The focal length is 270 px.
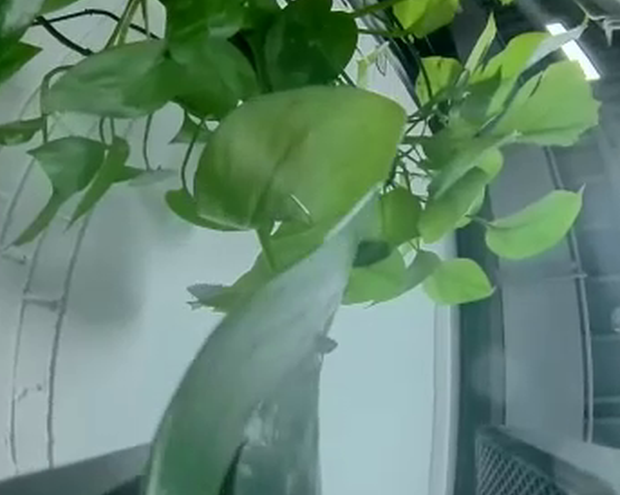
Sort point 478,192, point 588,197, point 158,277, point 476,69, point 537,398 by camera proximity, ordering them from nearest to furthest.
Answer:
point 478,192
point 476,69
point 158,277
point 537,398
point 588,197

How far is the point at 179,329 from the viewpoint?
1.641 ft

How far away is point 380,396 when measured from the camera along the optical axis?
940mm

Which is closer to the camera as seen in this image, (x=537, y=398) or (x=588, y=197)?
(x=537, y=398)

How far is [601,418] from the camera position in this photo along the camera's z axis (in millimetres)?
963

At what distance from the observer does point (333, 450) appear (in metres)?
0.695

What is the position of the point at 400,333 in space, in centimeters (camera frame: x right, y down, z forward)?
(41.1, 39.2, 115.7)

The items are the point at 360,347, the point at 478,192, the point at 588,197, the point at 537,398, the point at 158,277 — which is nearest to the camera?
the point at 478,192

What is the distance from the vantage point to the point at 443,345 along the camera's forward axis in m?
1.430

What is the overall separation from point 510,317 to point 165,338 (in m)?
2.025

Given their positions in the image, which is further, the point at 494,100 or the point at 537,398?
the point at 537,398

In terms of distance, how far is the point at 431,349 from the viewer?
1.410 metres

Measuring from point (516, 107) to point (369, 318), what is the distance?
2.892 feet

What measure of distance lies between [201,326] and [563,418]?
2.067m

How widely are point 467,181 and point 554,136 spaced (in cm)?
11.3

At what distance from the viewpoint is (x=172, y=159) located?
56.2cm

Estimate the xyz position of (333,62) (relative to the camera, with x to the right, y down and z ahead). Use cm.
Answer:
(1.8, -19.7, 27.1)

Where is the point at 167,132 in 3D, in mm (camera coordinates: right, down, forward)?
(-305, -248, 562)

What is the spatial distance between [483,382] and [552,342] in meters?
0.585

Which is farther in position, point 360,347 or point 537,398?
point 537,398

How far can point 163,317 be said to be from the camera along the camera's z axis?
48.6cm

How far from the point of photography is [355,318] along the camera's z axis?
0.923 meters

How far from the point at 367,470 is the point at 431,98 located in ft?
3.711
